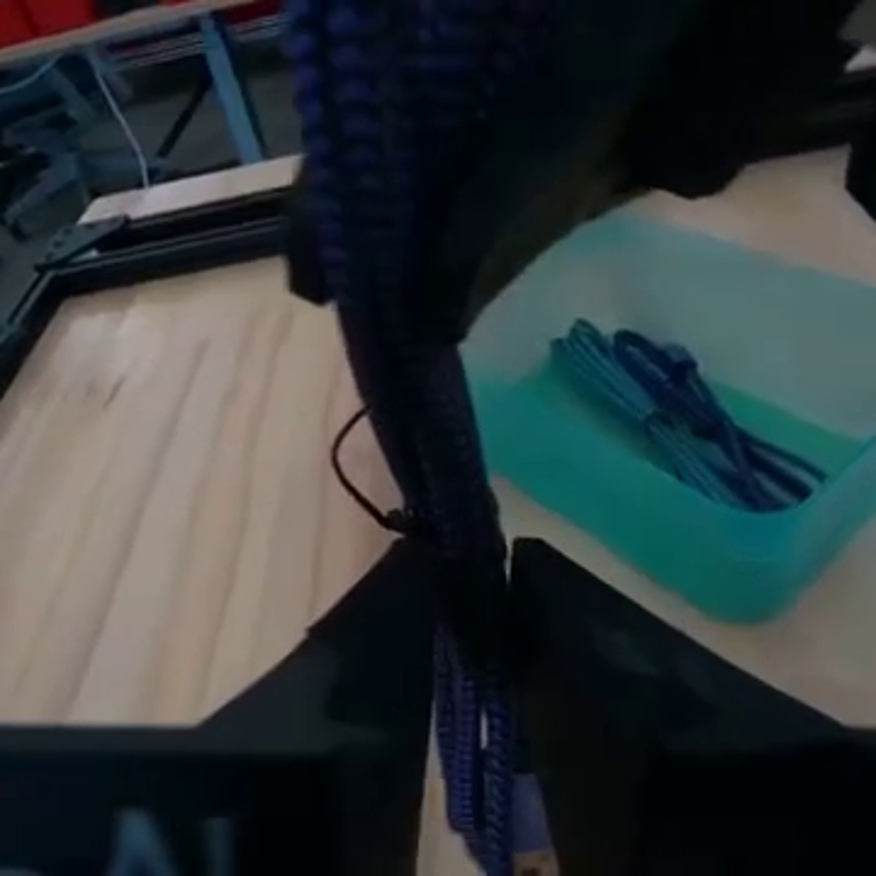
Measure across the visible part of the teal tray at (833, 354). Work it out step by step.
True size ≈ 13.4 cm
Opposite edges: (599, 539), (783, 264)
Apparent size = √((783 - 599)² + (539 - 264)²) = 331 px
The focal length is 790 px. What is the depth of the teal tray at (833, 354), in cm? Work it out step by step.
Distance = focal length × true size / apparent size = 790 × 13.4 / 331 = 32.0 cm
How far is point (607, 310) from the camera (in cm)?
40.0
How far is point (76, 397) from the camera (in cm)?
48.1
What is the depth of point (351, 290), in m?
0.078
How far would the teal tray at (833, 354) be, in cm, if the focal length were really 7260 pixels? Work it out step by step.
Distance = focal length × true size / apparent size = 7260 × 13.4 / 331 = 293.9 cm
